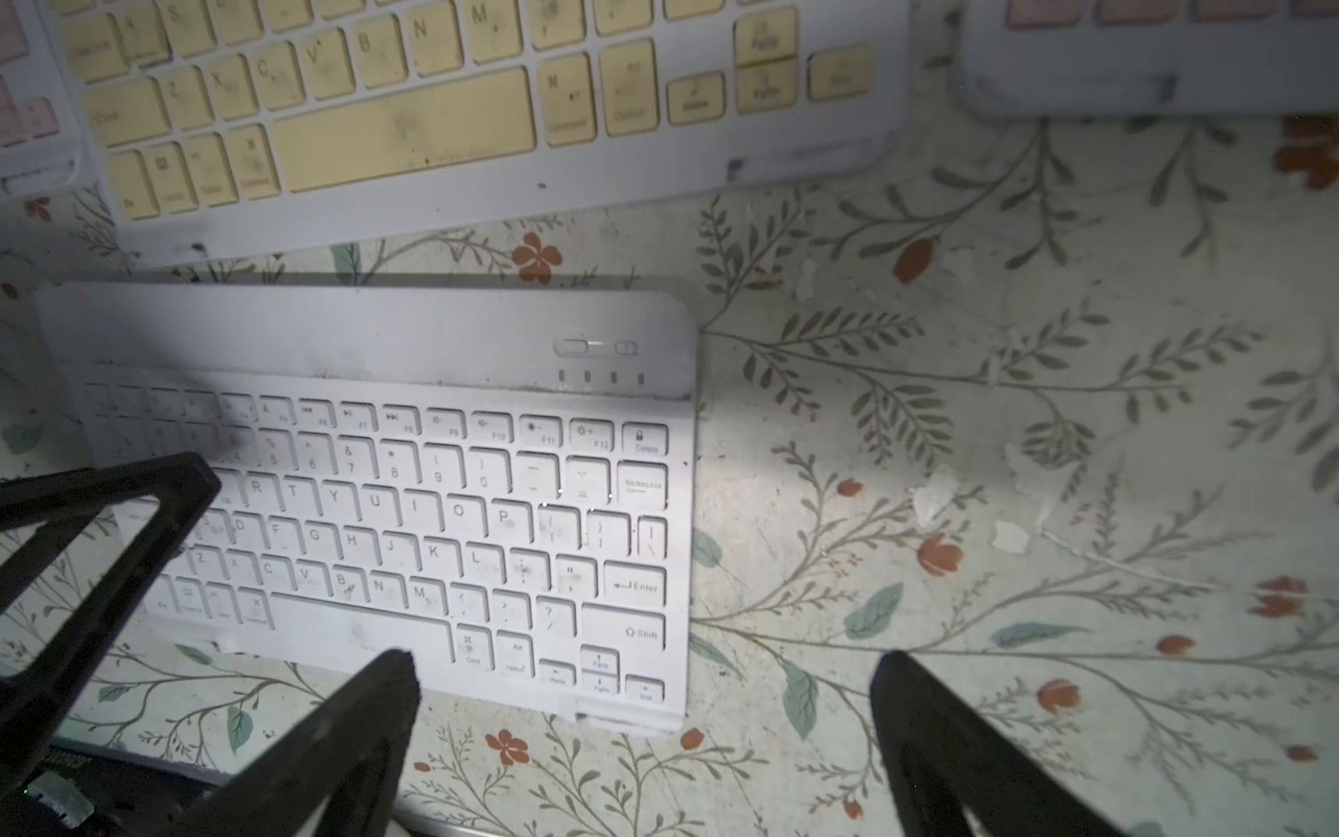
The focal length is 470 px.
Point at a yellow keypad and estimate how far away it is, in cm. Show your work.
Pixel: (630, 59)
Edges: (602, 90), (656, 85)
Size in pixels = √((656 − 602)² + (90 − 85)²) = 54 px
True size ≈ 1.4 cm
Depth = focal length × true size ÷ size in pixels = 470 × 1.4 ÷ 54 = 12.2 cm
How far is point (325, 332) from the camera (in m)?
0.158
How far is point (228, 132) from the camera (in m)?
0.144
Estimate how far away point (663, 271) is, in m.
0.131
